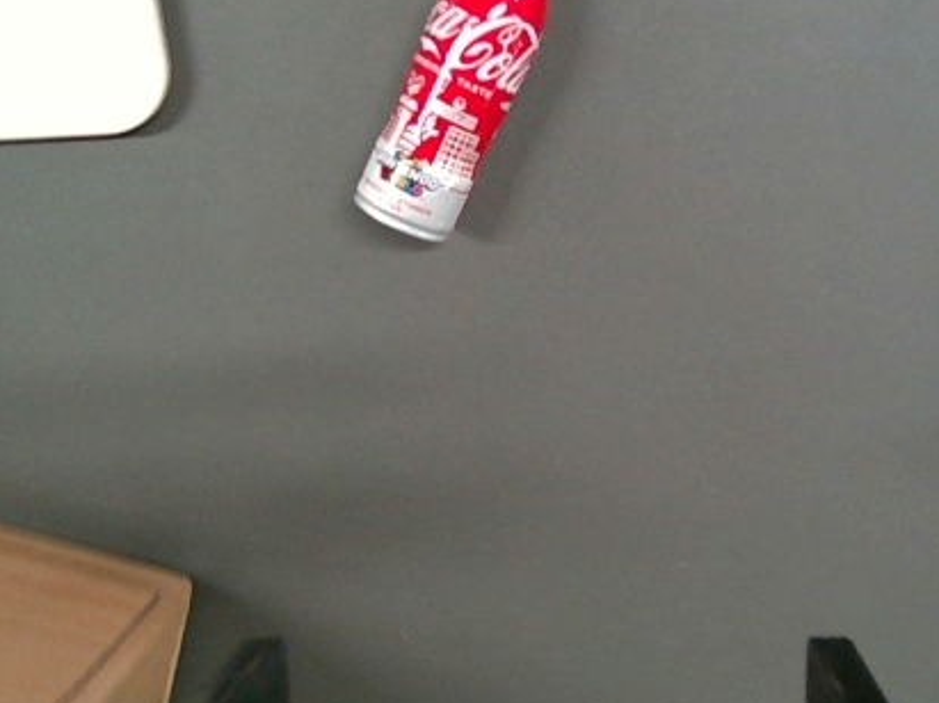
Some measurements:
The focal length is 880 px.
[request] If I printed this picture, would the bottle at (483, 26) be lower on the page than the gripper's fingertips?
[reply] No.
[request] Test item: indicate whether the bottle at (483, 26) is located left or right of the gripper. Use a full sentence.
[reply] In the photo, the bottle at (483, 26) is found to the left of the gripper.
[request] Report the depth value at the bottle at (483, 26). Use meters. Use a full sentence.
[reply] The bottle at (483, 26) appears at a camera distance of 0.400 meters.
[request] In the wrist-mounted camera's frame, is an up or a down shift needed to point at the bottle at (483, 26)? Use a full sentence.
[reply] Per the wrist feed, pointing the jaws at the bottle at (483, 26) needs a move up.
